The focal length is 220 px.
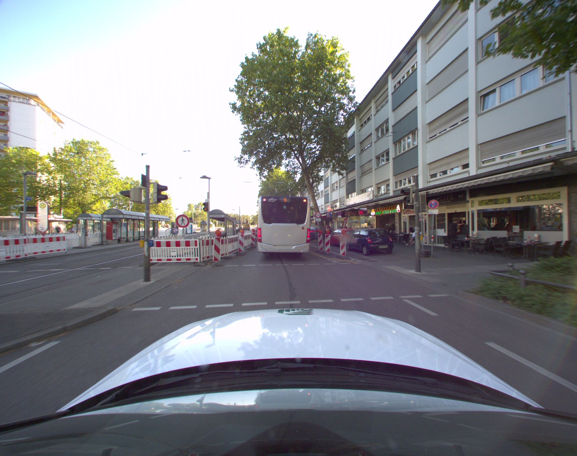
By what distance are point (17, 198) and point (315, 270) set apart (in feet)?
212

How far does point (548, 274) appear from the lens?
4.13 meters

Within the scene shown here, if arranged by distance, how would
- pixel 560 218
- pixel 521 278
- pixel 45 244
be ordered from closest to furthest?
pixel 521 278
pixel 560 218
pixel 45 244

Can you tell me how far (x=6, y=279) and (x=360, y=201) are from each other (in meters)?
21.9

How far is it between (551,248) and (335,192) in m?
27.5

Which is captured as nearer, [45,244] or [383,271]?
[383,271]

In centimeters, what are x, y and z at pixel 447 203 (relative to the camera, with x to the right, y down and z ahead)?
(1035, -151, 1442)

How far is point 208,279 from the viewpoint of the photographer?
6.63 metres

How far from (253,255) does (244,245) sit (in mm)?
1028

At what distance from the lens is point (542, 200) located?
9.33m

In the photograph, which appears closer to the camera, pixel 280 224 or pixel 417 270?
pixel 417 270

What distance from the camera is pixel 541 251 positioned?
8.56 metres

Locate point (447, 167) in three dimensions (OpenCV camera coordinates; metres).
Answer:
(9.91, -3.73, 13.83)

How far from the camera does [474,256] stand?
10269 mm

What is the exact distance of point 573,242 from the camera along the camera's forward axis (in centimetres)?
779

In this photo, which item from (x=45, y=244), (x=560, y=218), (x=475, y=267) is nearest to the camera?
(x=475, y=267)

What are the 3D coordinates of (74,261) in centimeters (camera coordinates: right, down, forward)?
(-1077, 168, 1065)

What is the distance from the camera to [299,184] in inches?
1052

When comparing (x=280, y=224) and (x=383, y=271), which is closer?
(x=383, y=271)

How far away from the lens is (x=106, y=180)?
4397cm

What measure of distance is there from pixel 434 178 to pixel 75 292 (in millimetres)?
18474

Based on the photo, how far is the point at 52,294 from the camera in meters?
5.07

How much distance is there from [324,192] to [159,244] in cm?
2807
